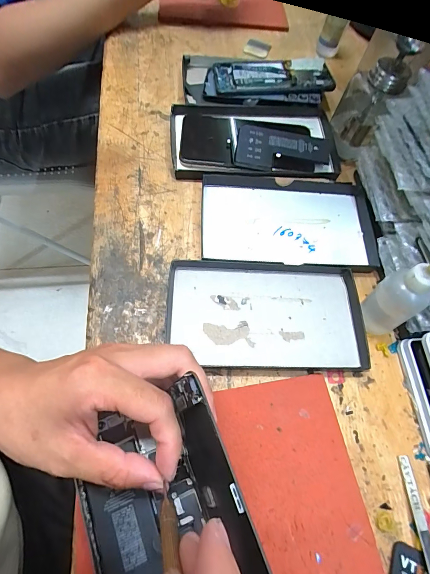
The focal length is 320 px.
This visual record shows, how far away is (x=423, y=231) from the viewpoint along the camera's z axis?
0.883 ft

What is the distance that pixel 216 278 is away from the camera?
305 mm

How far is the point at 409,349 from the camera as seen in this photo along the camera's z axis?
28.4 centimetres

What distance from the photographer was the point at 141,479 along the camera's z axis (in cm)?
19.1

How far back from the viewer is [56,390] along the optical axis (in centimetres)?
18.2

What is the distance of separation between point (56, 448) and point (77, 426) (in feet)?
0.051

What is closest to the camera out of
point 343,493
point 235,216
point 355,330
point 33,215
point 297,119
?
point 343,493

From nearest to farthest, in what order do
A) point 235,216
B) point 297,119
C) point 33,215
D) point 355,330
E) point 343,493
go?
point 343,493, point 355,330, point 235,216, point 297,119, point 33,215

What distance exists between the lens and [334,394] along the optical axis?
0.273 meters

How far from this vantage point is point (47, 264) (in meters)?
1.028

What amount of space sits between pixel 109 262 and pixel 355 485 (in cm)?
27.6

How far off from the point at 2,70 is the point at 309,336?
46.2cm

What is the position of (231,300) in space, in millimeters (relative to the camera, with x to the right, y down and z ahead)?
(15, 12, 296)

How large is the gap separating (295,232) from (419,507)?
251 mm

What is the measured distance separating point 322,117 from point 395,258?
202 mm

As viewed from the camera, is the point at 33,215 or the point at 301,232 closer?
the point at 301,232

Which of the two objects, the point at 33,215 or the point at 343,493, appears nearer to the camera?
the point at 343,493

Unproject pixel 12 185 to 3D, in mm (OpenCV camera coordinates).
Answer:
(-433, -217, 678)

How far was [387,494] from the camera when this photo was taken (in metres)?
0.245

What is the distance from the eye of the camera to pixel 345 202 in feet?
1.139

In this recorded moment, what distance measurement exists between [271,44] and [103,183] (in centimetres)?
29.3

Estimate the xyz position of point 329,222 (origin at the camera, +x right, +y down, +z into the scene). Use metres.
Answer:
(0.122, -0.069, 0.340)

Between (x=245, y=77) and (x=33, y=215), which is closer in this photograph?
(x=245, y=77)
